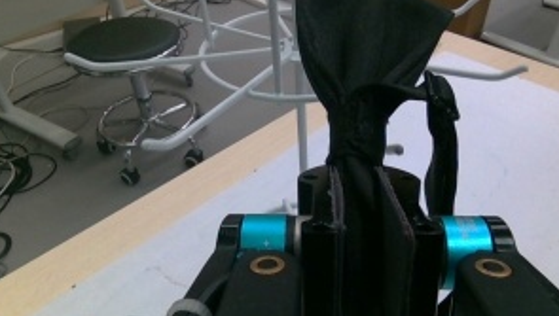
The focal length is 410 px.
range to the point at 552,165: 17 inches
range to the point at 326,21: 4 inches
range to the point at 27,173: 59 inches
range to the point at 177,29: 50 inches
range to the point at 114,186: 57 inches
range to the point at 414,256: 3 inches
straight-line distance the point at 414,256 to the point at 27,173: 66 inches
